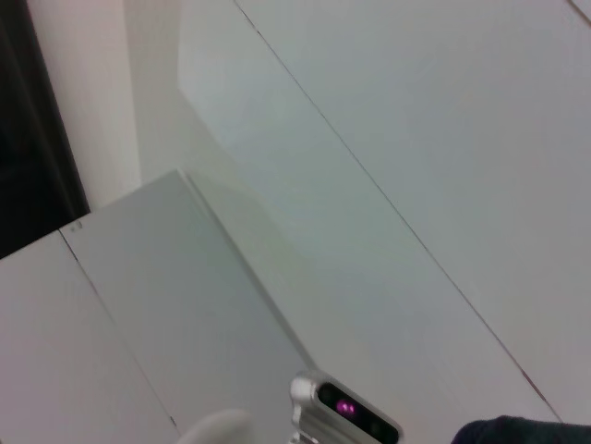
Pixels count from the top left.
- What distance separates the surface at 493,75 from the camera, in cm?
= 52.5
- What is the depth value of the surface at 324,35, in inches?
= 28.1
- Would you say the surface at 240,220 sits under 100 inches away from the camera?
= Yes.
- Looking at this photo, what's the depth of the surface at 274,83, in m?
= 0.882
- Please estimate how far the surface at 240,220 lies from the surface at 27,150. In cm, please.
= 298.3
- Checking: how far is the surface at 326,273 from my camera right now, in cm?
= 105.1
